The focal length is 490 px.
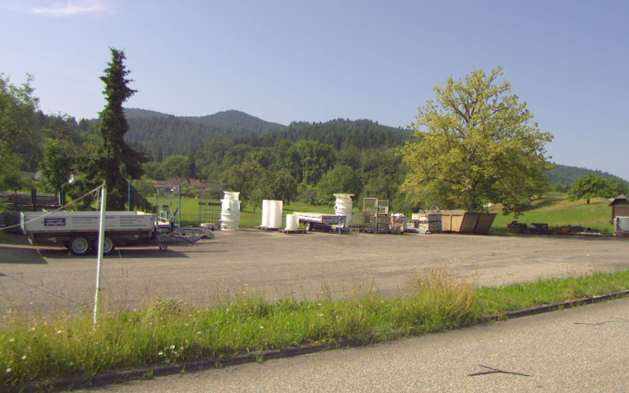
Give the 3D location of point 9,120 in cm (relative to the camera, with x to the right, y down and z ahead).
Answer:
(-2271, -547, 3457)

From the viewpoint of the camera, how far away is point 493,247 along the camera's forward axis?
64.8 feet

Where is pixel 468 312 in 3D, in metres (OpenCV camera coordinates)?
(2.28, 1.66, 7.44)

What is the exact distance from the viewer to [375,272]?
38.1ft

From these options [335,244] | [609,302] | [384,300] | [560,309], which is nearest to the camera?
[384,300]

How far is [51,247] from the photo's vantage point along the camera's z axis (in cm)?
1240

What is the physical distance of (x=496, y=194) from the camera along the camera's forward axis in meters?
34.0

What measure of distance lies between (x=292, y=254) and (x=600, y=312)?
7.85 m

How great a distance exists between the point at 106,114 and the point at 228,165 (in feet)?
167

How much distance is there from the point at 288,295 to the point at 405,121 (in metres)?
28.9

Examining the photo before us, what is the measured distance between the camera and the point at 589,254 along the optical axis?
1840 centimetres

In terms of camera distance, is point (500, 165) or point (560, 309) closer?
point (560, 309)

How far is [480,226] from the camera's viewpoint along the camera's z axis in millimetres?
32266

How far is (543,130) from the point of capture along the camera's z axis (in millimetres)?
31006

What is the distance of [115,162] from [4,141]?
63.4 feet

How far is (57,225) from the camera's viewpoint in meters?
11.4

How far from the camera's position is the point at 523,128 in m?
33.1

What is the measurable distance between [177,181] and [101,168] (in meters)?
5.03

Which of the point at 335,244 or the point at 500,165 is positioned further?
the point at 500,165

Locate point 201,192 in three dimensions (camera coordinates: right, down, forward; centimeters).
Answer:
(-583, -18, 2456)

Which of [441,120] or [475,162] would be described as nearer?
[441,120]

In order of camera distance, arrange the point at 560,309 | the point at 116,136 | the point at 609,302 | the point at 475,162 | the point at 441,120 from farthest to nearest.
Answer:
1. the point at 475,162
2. the point at 441,120
3. the point at 116,136
4. the point at 609,302
5. the point at 560,309

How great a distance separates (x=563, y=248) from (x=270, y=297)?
17166 millimetres
